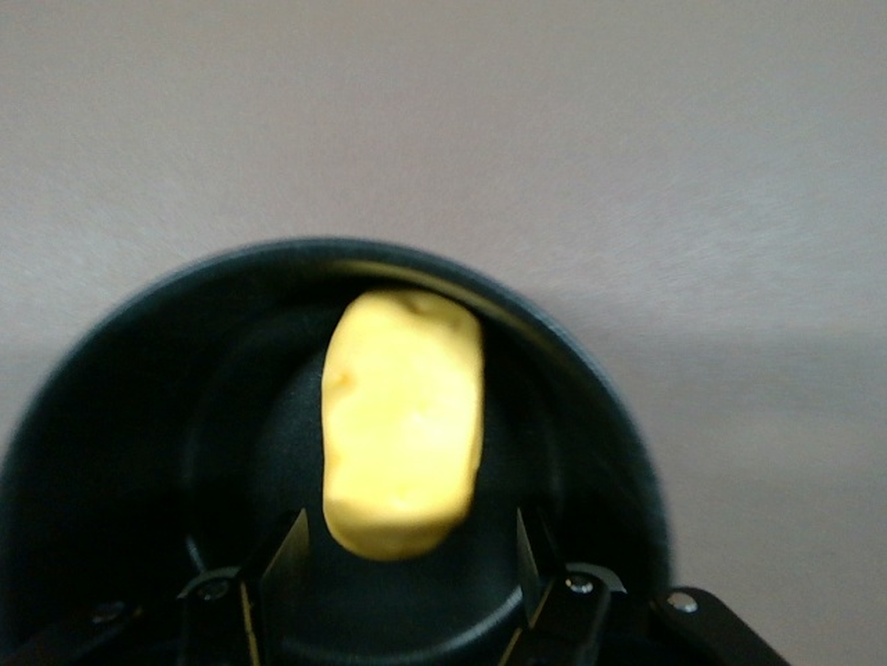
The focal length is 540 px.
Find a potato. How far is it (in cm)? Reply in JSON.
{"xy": [402, 385], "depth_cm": 16.3}
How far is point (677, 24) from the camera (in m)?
0.209
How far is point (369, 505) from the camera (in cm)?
16.1
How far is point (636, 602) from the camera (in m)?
0.114
